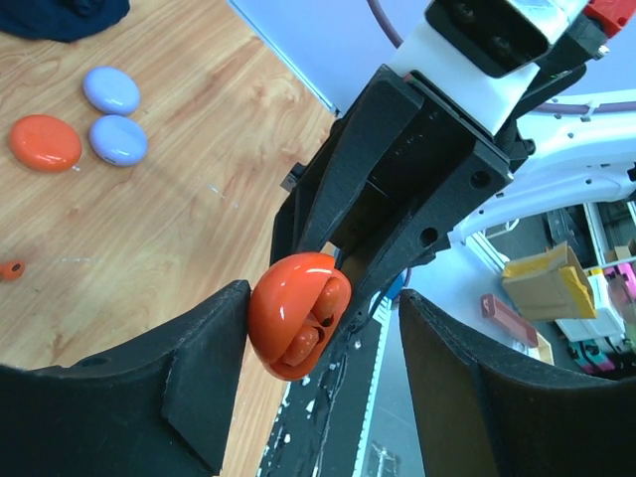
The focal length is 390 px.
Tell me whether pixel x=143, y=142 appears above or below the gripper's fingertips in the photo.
Above.
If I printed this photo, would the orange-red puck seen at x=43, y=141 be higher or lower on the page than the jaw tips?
Higher.
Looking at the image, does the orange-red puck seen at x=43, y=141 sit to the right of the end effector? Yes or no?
No.
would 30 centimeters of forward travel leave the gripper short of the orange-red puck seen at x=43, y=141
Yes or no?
No.
